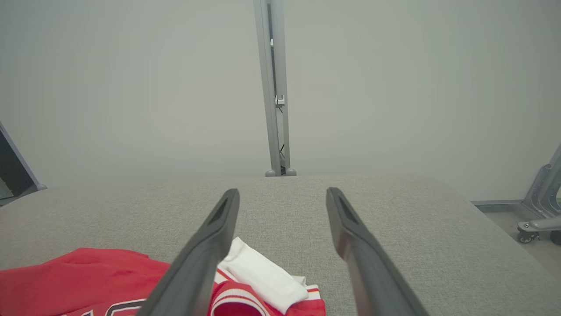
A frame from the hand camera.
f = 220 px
Q: The spot at pixel (289, 48) vs the spot at pixel (302, 156): is the first one farther from the camera? (Y/N)
A: N
Q: distance from camera to the spot at pixel (133, 280) in inches? Use a full sentence.
A: The camera is separated from the spot at pixel (133, 280) by 8.8 inches.
Q: what depth is the spot at pixel (208, 42) at
[inches] Use a full sentence.
A: Seen from the camera, the spot at pixel (208, 42) lies at a depth of 24.4 inches.
Q: Range to the spot at pixel (264, 41) in inches? Use a full sentence.
A: The camera's distance to the spot at pixel (264, 41) comes out to 24.3 inches.
Q: Tell me if the spot at pixel (383, 203) is nearer to the camera than 10 inches. (Y/N)
A: N
Q: depth of the spot at pixel (246, 45)
[inches] Use a full sentence.
A: From the viewpoint of this photo, the spot at pixel (246, 45) is 24.4 inches away.
Q: The spot at pixel (383, 203) and the spot at pixel (208, 42): distance in inches? Use a full sentence.
A: The spot at pixel (208, 42) lies at a distance from the spot at pixel (383, 203) of about 24.8 inches.
